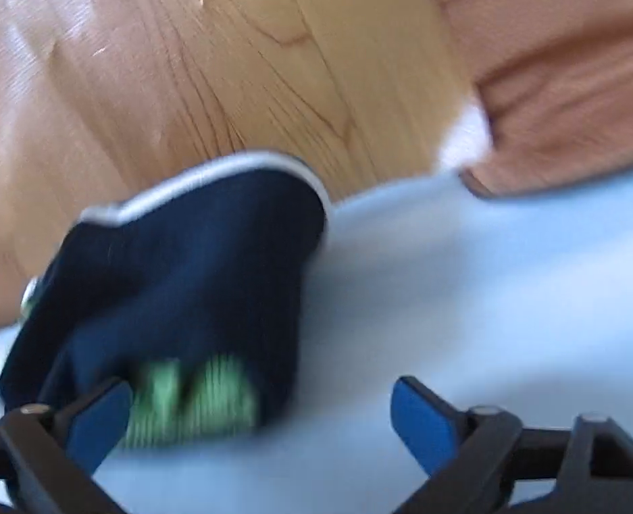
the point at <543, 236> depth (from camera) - 228 millimeters.
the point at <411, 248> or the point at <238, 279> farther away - The point at <411, 248>.
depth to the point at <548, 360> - 166 millimeters.
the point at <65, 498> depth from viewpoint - 59 millimeters.
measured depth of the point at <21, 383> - 211 millimeters.
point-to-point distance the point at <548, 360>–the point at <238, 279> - 122 millimeters.
